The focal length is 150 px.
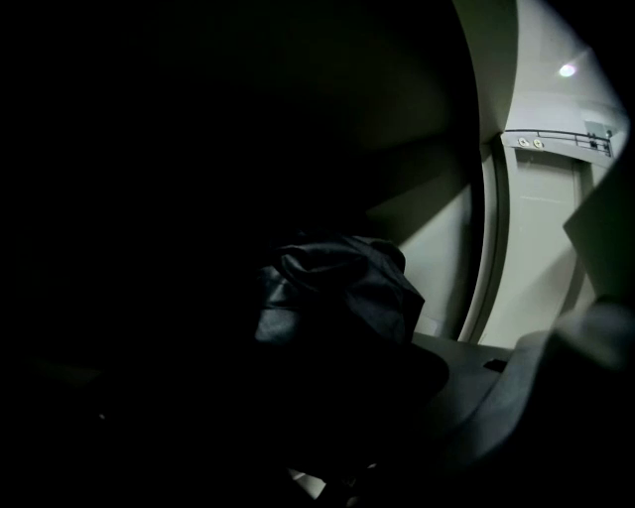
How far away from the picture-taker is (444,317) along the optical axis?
135 mm

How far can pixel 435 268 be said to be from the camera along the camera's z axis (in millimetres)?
151

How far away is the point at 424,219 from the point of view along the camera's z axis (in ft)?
0.52

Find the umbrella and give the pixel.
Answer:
(337, 299)

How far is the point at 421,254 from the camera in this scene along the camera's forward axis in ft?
0.54
